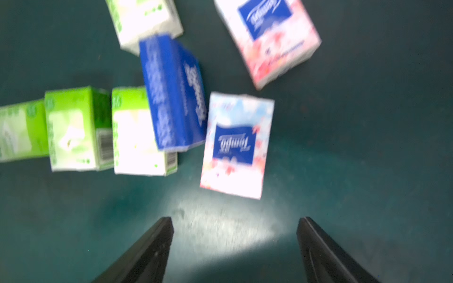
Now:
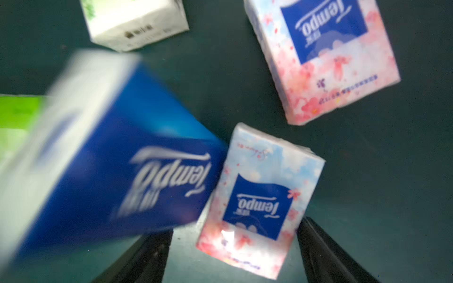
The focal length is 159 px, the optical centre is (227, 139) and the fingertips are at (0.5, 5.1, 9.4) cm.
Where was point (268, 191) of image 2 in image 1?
[238, 131]
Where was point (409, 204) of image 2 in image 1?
[357, 140]
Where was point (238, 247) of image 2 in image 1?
[227, 176]
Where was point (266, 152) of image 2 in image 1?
[232, 104]
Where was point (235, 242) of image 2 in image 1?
[224, 173]
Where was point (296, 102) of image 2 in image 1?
[254, 67]
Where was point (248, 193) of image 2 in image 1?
[226, 134]
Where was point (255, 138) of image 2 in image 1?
[223, 96]
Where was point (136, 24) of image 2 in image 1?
[148, 32]
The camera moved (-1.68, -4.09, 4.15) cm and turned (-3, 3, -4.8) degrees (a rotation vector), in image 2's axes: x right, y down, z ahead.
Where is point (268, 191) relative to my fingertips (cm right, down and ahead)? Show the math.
Same point in image 1: (238, 131)
Lens distortion: small
Corrected for the turn = (238, 131) rotated by (3, -3, 4.8) degrees = (231, 123)
Disparity in y = 123 - 191 = -68 px
Pixels from centre = 123 - 139 = -16 px
Depth = (focal length * move down - pixels from centre * move ahead) / disparity = (159 * (-4.09) - (-16) * 4.15) / (-68) = (-650.31 - (-66.4)) / (-68) = -583.91 / (-68) = 8.6 cm
Right of the camera: about 2.2 cm
Down from the camera: about 2.6 cm
From the fingertips = (right, down, depth) - fingertips = (2.2, 2.6, 8.6) - (0.5, 5.1, 9.4) = (1.7, -2.5, -0.8) cm
If I closed now, would that point be between the fingertips? no
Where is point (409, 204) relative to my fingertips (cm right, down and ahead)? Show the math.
Same point in image 1: (357, 140)
Lens distortion: small
Corrected for the turn = (357, 140) rotated by (3, -3, 4.8) degrees = (343, 142)
Disparity in x = 343 - 409 = -66 px
Pixels from centre = 343 - 227 = 116 px
Depth = (focal length * move right - pixels from centre * move ahead) / disparity = (159 * (-1.68) - 116 * 4.15) / (-66) = (-267.12 - 481.4) / (-66) = -748.52 / (-66) = 11.3 cm
Right of the camera: about 13.0 cm
Down from the camera: about 4.4 cm
From the fingertips = (right, down, depth) - fingertips = (13.0, 4.4, 11.3) - (0.5, 5.1, 9.4) = (12.5, -0.7, 1.9) cm
If I closed now, would that point be between the fingertips? no
